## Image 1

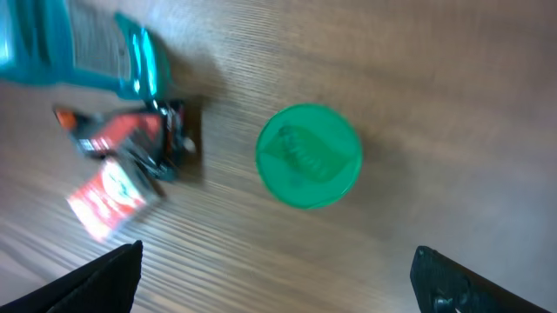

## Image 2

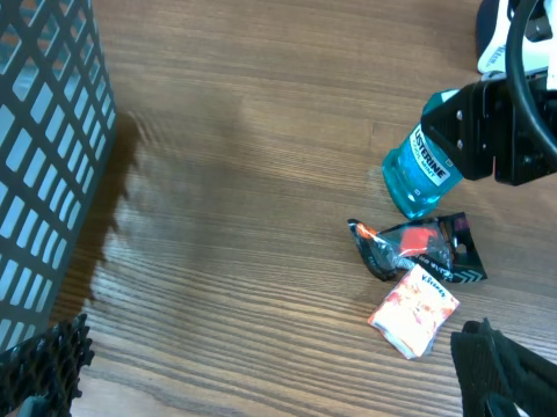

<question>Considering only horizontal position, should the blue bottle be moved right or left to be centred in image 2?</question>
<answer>Left</answer>
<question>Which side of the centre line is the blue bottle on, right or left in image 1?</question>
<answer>Left</answer>
